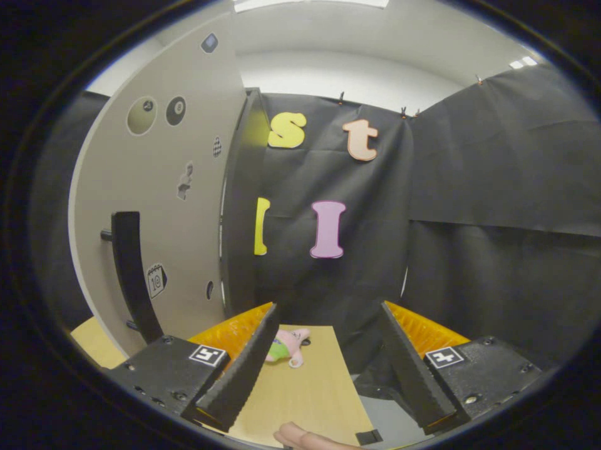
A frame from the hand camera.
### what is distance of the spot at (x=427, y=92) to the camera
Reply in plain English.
Roughly 96.1 centimeters from the viewpoint.

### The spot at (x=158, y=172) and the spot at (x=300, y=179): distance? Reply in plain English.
About 80.2 centimeters.

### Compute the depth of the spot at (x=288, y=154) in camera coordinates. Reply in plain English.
96.5 centimeters.

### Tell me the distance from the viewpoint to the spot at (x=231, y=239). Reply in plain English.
47.8 centimeters from the camera.

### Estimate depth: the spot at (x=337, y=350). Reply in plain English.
The spot at (x=337, y=350) sits about 63.7 centimeters away.

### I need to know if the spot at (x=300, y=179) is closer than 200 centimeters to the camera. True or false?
true

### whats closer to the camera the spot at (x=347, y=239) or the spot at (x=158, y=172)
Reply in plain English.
It's the spot at (x=158, y=172).

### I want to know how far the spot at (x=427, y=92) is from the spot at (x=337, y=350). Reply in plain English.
The distance is about 188.0 centimeters.

